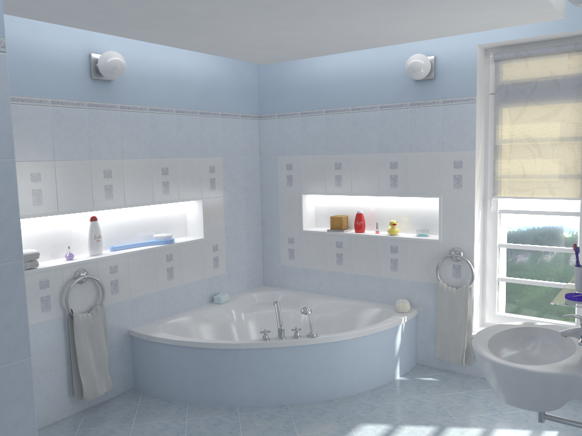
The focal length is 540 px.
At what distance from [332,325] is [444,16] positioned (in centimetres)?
256

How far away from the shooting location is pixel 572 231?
3.71 metres

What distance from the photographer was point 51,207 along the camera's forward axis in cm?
337

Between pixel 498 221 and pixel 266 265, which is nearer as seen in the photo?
pixel 498 221

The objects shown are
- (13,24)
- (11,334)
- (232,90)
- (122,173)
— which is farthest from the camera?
(232,90)

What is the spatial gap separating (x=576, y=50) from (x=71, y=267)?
11.8 feet

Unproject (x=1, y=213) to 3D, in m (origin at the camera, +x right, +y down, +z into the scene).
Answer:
(-0.92, -0.01, 1.72)

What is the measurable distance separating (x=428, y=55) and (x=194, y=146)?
6.32 feet

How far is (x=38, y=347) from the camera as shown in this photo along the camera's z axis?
3342mm

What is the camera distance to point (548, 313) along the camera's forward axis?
12.6ft

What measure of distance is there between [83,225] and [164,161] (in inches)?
29.8

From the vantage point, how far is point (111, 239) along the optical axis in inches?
156

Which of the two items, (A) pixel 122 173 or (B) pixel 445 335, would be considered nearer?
(A) pixel 122 173

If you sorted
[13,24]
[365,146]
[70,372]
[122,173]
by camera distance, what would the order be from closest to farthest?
[13,24] → [70,372] → [122,173] → [365,146]

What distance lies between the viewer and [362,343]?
3751 mm

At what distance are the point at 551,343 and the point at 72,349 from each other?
283 cm

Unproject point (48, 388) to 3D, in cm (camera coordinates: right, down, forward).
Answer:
(-153, 108, 341)

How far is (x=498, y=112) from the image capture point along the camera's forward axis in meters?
3.88

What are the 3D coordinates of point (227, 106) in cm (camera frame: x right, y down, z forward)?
(-54, -95, 462)

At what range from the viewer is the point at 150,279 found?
13.2 feet

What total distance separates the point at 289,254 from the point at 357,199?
2.63 feet

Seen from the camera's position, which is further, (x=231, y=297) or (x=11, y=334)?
(x=231, y=297)

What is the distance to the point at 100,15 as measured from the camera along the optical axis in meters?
2.77
